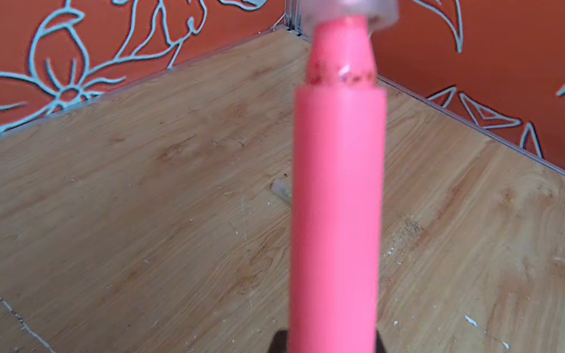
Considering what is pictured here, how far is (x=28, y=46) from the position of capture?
1.620 feet

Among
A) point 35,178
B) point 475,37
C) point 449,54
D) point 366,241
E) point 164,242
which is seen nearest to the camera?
point 366,241

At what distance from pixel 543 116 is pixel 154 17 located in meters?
0.633

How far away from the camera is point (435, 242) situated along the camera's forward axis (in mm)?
422

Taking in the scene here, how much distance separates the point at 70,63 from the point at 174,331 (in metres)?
0.384

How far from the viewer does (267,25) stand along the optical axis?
2.554 ft

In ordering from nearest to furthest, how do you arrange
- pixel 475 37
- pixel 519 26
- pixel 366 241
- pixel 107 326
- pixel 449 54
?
1. pixel 366 241
2. pixel 107 326
3. pixel 519 26
4. pixel 475 37
5. pixel 449 54

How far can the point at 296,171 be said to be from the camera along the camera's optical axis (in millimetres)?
61

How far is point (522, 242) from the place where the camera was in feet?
1.400

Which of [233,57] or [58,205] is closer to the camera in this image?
[58,205]

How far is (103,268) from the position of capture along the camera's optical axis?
385mm

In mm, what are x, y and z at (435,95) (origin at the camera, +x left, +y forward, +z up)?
(-290, 682, 144)

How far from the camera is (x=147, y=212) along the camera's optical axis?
43.0 cm

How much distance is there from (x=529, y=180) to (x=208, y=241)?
0.428 meters

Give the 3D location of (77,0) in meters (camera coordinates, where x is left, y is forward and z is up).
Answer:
(0.264, 0.502, 0.217)

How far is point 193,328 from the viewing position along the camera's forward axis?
35.1 centimetres

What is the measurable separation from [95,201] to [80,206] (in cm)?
1.5

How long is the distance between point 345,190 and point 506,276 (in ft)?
1.376

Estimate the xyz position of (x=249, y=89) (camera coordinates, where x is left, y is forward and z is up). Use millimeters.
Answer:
(50, 605, 133)

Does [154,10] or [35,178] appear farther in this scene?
[154,10]

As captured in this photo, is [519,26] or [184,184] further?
[519,26]

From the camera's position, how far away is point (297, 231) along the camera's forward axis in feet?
0.205

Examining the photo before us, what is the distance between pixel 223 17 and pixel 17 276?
0.489 meters
